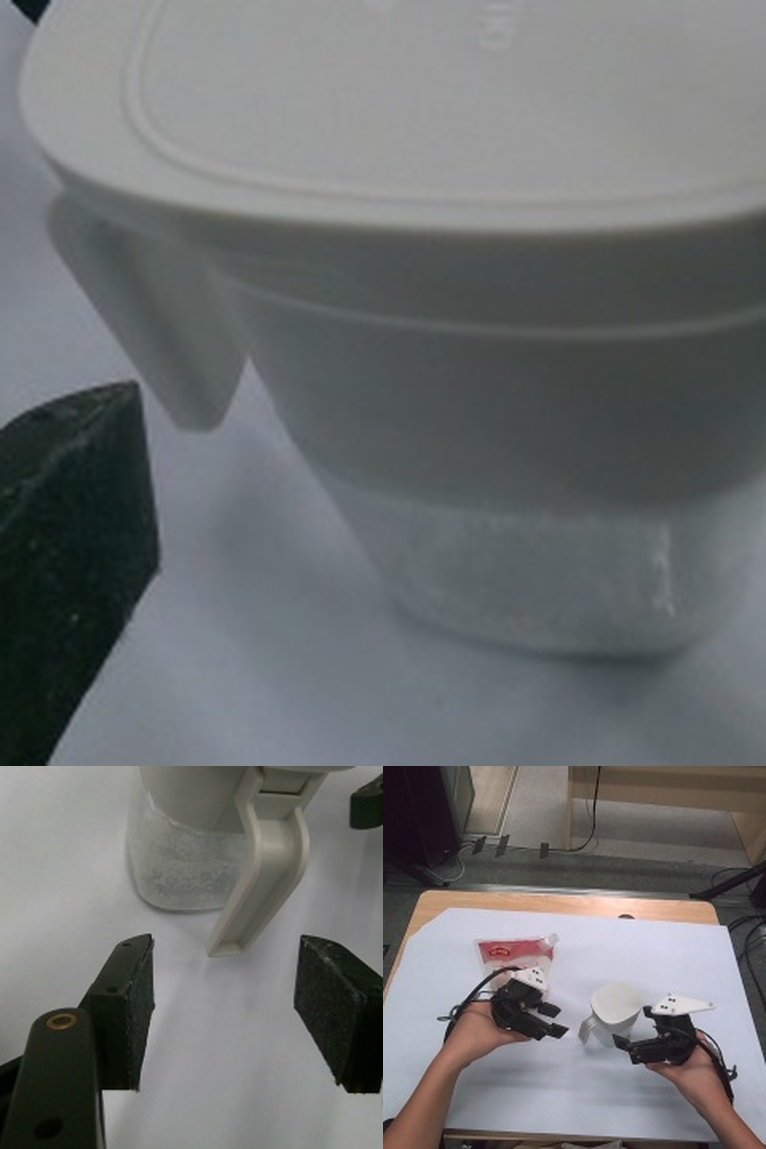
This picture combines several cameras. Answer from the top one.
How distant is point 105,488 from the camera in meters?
0.09

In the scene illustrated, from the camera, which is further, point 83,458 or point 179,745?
point 179,745

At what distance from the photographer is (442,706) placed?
0.500 ft

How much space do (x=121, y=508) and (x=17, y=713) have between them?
23 mm

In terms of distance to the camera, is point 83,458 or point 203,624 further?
point 203,624

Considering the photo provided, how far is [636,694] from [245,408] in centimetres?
10.8

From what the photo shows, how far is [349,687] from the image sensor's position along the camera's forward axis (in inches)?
6.26

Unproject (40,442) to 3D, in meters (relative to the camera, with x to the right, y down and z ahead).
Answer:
(-0.031, 0.005, 0.080)

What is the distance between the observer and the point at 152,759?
0.16m

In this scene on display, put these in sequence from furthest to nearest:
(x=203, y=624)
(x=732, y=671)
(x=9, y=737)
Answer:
(x=203, y=624) → (x=732, y=671) → (x=9, y=737)

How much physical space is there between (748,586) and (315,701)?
83 millimetres

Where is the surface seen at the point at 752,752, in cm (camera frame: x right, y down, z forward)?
(6.2, 6.2, 13.4)

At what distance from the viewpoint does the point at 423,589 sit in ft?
0.51

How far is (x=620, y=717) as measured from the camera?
143 mm

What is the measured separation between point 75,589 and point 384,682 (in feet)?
0.30

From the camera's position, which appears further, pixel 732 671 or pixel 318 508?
pixel 318 508

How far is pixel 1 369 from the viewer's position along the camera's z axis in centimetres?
23.0

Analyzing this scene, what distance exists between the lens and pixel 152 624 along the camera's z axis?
177mm

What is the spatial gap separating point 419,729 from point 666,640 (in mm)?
47

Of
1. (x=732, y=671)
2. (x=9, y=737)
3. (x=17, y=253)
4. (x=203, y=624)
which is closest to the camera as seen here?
(x=9, y=737)

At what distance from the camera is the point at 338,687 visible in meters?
0.16

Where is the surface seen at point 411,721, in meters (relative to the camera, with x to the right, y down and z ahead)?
(0.006, 0.061, 0.153)

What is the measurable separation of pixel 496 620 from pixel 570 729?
0.88 inches
